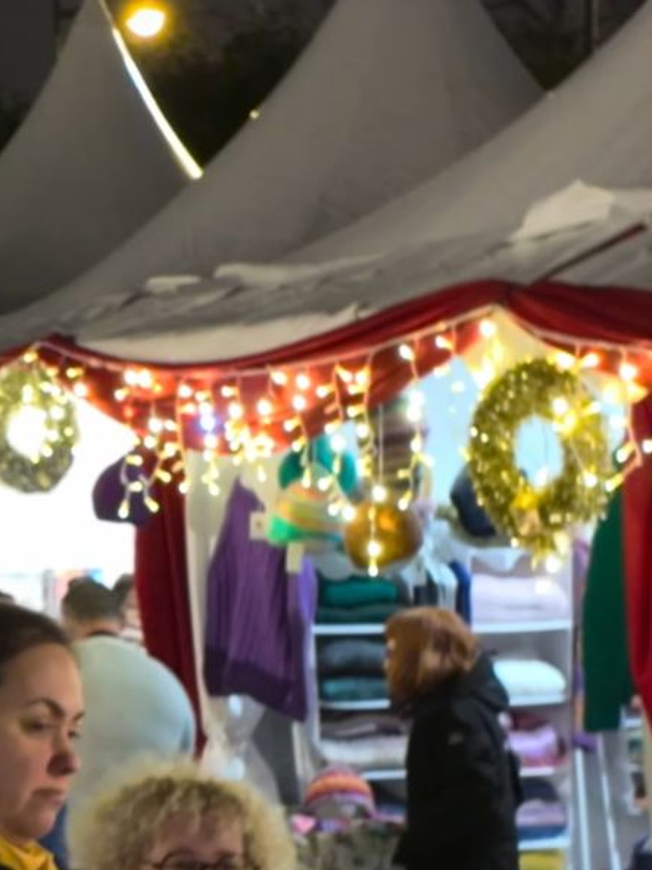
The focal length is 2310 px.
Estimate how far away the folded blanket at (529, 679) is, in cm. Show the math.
Edge pixels: (499, 681), (567, 681)
Real size ≈ 25.5 cm
Size in pixels = 567 - 499 = 68 px
Distance from the camera = focal length · real size / size in pixels = 2310 · 25.5 / 68 = 866.2 cm
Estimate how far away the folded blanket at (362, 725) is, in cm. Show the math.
Edge pixels: (320, 728), (404, 724)
Real size ≈ 31.8 cm
Size in pixels = √((404 - 320)² + (728 - 724)²) = 84 px
Distance from the camera = focal length · real size / size in pixels = 2310 · 31.8 / 84 = 874.5 cm
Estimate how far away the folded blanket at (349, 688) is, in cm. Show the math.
Edge pixels: (318, 690), (387, 688)
Real size ≈ 26.0 cm
Size in pixels = √((387 - 318)² + (690 - 688)²) = 69 px
Distance from the camera = focal length · real size / size in pixels = 2310 · 26.0 / 69 = 870.4 cm
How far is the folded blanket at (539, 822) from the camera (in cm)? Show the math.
Edge pixels: (516, 820), (568, 820)
Real size ≈ 19.6 cm
Size in pixels = 568 - 516 = 52 px
Distance from the camera = focal length · real size / size in pixels = 2310 · 19.6 / 52 = 870.7 cm
